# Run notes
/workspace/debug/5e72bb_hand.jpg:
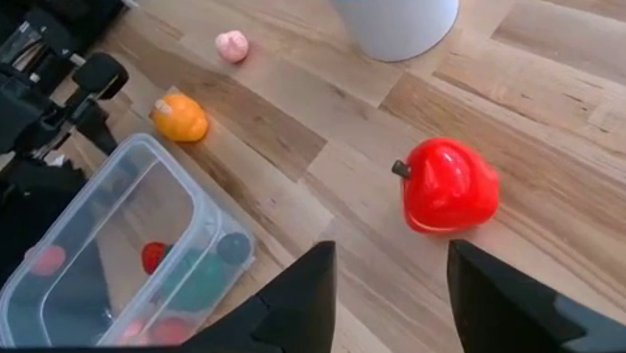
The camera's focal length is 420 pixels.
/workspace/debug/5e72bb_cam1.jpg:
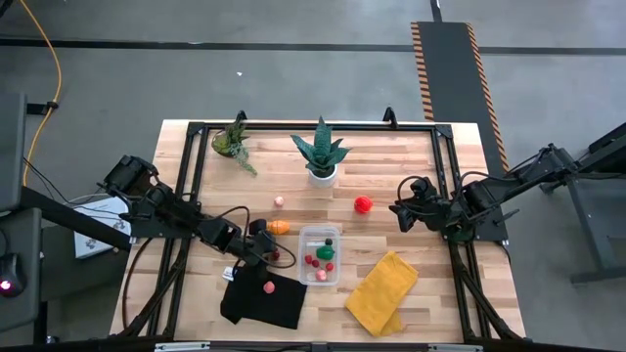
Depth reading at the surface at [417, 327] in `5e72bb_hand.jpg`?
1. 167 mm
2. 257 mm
2

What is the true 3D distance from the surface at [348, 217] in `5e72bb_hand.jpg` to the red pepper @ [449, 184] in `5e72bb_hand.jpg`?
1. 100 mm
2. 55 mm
1

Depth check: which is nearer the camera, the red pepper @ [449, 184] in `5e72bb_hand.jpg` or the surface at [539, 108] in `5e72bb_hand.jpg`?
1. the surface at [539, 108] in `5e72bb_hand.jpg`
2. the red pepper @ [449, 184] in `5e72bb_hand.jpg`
2

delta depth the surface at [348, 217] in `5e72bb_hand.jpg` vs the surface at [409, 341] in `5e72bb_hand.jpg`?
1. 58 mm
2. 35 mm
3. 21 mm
1

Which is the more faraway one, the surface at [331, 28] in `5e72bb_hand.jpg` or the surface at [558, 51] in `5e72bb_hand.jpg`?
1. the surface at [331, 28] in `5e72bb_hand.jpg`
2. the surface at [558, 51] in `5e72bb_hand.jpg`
1

